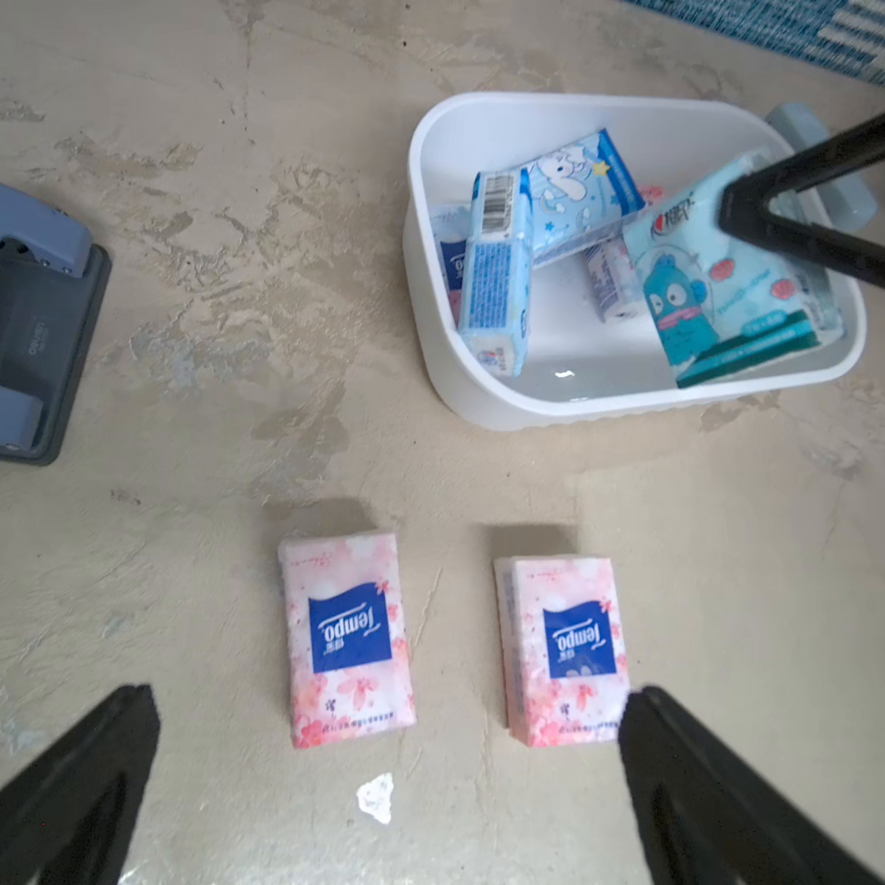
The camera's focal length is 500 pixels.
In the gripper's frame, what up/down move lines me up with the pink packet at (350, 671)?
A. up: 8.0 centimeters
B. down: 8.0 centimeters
B
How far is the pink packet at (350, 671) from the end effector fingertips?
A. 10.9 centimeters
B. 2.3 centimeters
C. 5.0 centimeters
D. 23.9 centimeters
A
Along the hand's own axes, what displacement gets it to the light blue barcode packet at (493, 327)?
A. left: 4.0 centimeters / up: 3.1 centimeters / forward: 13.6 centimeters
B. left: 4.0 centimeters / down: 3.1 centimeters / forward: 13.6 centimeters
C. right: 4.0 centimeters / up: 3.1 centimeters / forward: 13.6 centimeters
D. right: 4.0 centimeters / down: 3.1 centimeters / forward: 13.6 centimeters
C
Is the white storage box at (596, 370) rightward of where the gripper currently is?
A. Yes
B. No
A
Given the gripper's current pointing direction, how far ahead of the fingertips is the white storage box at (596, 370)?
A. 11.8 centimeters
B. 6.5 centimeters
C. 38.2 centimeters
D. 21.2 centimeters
D
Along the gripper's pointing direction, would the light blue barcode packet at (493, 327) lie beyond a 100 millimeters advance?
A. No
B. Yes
B
